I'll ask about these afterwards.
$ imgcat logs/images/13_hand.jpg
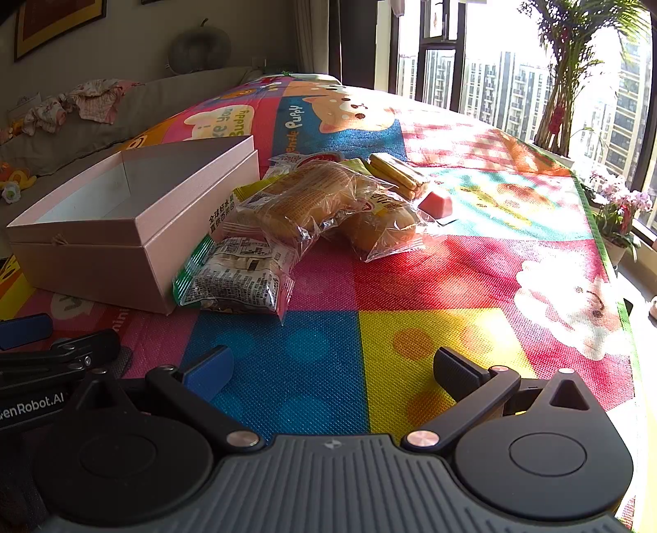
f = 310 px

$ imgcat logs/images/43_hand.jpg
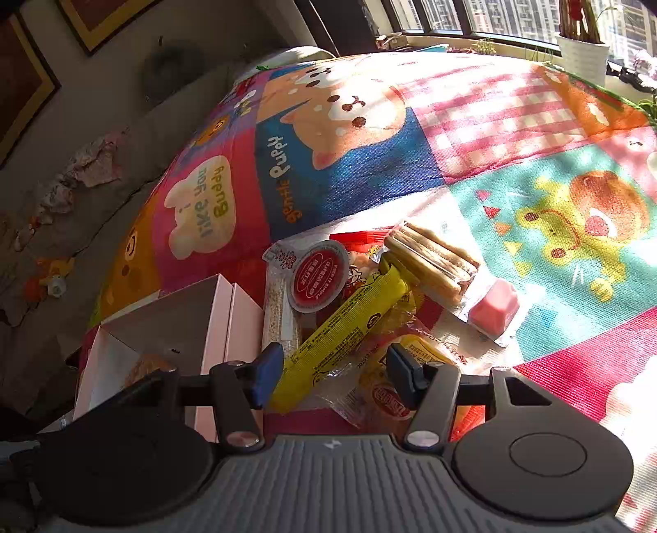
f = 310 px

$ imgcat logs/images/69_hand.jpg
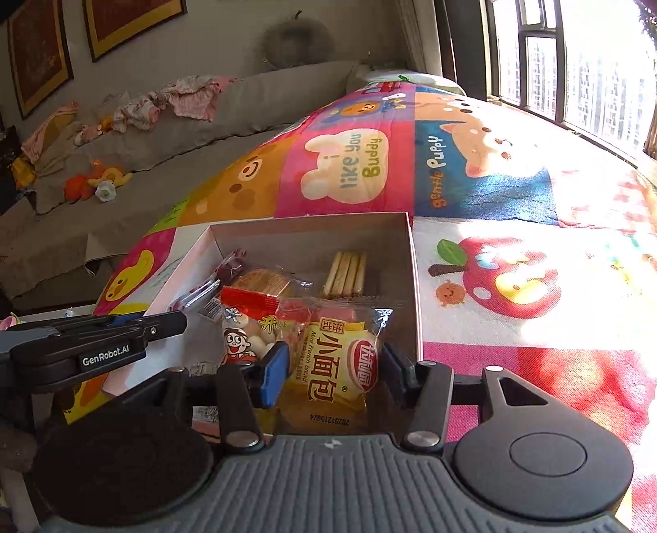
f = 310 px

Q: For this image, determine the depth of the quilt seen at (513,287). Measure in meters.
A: approx. 0.259 m
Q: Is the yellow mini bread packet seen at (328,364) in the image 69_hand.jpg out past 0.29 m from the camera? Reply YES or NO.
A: NO
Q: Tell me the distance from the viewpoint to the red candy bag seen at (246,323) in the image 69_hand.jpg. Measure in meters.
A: approx. 0.200 m
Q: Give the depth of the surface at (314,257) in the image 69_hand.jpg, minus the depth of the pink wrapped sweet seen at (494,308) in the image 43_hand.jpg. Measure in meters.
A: 0.117 m
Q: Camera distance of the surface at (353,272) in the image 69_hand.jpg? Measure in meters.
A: approx. 0.252 m
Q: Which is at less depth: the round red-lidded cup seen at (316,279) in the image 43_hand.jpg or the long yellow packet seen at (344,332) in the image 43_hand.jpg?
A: the long yellow packet
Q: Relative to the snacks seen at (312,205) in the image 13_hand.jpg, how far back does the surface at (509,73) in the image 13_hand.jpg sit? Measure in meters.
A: approx. 1.629 m
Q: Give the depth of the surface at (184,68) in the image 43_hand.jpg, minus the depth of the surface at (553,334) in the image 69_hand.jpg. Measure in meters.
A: 0.833 m
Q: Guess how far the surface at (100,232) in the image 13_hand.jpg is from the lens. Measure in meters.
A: approx. 0.143 m
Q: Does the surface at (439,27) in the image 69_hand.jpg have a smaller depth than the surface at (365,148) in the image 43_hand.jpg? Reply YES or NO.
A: NO
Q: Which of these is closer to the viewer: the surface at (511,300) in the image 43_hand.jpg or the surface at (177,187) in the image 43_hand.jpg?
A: the surface at (511,300) in the image 43_hand.jpg
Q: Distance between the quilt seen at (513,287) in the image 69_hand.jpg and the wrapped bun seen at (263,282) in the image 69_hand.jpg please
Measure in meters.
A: approx. 0.233 m
